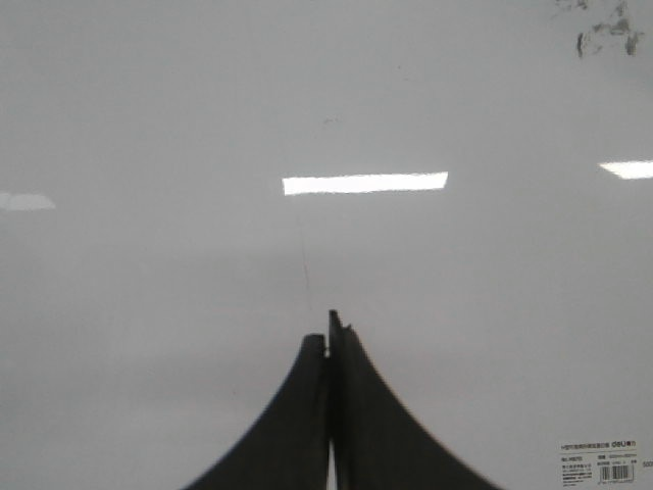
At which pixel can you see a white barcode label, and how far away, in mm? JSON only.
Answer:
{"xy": [599, 462], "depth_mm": 295}

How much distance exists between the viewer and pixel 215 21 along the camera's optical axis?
0.319 metres

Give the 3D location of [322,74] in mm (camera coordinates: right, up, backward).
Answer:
(0, 99, -314)

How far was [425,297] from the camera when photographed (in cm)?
30.1

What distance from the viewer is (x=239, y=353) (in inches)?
11.79

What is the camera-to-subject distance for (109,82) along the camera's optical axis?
0.319m

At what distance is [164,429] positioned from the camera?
0.298m

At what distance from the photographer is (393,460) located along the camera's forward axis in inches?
2.63

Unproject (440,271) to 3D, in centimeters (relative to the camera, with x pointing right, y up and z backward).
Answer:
(7.0, -2.3, -30.2)

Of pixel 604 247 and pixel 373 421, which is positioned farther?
pixel 604 247

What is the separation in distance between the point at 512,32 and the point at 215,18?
0.609 feet

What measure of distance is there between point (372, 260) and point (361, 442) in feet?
0.763

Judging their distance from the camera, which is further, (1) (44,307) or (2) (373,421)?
(1) (44,307)

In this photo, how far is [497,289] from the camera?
0.302 meters

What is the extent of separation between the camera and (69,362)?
0.303m

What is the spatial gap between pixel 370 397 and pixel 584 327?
0.858 ft

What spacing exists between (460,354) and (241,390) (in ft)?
0.432
